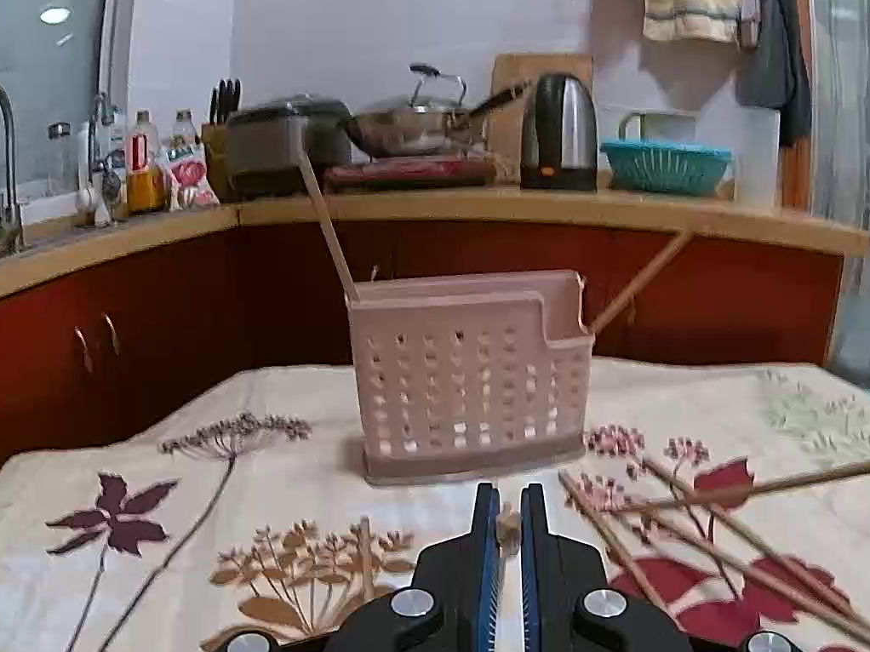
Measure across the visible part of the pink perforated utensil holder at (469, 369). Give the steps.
Actual size ≈ 17.7 cm
Edges: (358, 385), (589, 363)
Size in the image = √((589 − 358)² + (385 − 363)²) = 232 px
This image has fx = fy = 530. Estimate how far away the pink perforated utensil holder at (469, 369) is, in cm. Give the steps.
Depth = focal length × actual size ÷ size in the image = 530 × 17.7 ÷ 232 = 40.4 cm
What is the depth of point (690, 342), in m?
0.802
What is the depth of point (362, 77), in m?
1.308
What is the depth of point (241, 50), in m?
1.356
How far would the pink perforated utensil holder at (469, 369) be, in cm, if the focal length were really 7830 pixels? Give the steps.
Depth = focal length × actual size ÷ size in the image = 7830 × 17.7 ÷ 232 = 597.4 cm
